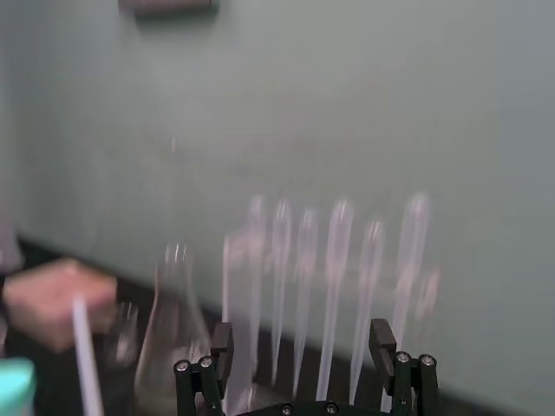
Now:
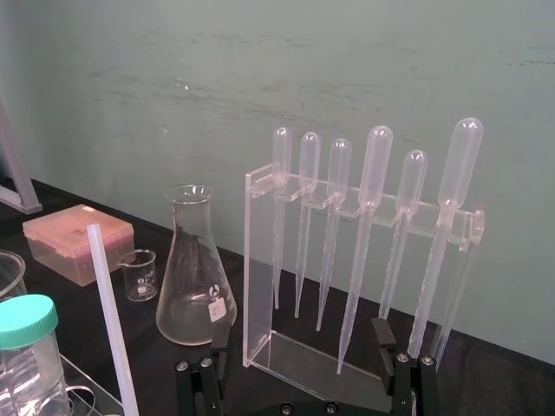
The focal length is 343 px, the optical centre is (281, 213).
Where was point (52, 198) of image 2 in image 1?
[34, 255]
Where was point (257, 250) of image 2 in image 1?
[235, 308]
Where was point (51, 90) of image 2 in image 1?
[40, 145]
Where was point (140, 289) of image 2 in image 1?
[121, 349]
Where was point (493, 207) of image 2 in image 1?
[464, 256]
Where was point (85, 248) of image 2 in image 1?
[66, 311]
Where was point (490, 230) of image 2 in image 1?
[463, 279]
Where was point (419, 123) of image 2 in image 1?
[390, 179]
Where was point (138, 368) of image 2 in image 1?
out of view
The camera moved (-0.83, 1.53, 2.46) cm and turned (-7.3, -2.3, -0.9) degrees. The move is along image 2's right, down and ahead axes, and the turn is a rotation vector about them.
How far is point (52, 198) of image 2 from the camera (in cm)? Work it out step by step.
In image 1: (34, 255)
Lens distortion: small
Without the rotation = (34, 255) rotated by (7.3, 2.3, 0.9) degrees = (56, 207)
Shift in y = 207 - 198 = 9 px, too small to triangulate
Depth: about 64.9 cm
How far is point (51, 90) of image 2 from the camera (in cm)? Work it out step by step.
In image 1: (40, 145)
Lens distortion: small
Without the rotation = (40, 145) rotated by (7.3, 2.3, 0.9) degrees = (54, 97)
Shift in y = 97 - 90 = 7 px, too small to triangulate
Depth: about 108.9 cm
